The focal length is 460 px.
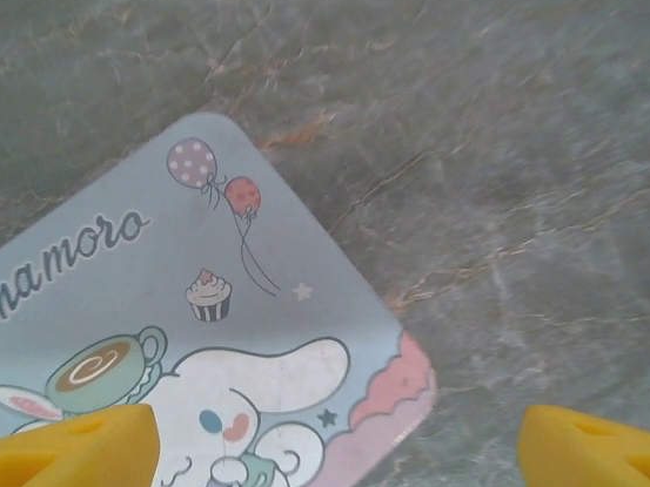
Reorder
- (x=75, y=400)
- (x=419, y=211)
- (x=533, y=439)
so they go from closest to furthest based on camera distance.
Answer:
(x=533, y=439), (x=75, y=400), (x=419, y=211)

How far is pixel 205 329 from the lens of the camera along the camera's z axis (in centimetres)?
14.6

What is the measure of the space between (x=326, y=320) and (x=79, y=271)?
79mm

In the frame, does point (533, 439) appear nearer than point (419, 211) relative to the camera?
Yes

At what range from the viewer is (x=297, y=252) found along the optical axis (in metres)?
0.153

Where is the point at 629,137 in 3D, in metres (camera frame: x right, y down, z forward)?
(0.173, -0.060, 0.259)

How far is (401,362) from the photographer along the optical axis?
152 mm

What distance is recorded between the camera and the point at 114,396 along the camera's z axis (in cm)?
14.0

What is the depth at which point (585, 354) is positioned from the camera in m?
0.238

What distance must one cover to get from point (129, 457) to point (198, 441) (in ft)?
0.208

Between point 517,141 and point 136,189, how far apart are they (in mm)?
197

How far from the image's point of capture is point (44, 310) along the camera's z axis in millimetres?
141

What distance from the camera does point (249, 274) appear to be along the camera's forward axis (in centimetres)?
15.0

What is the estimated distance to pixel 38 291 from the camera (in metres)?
0.142

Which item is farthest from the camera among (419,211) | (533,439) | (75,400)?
(419,211)

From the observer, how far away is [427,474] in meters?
0.220

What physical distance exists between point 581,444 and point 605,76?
0.851 ft

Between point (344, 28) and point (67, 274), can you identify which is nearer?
point (67, 274)

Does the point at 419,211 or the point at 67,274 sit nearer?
the point at 67,274

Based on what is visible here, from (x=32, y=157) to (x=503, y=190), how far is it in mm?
236

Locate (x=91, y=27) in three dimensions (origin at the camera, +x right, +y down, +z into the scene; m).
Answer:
(-0.117, -0.108, 0.233)

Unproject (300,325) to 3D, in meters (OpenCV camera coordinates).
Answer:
(-0.008, 0.027, 0.150)

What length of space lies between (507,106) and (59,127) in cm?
23.0
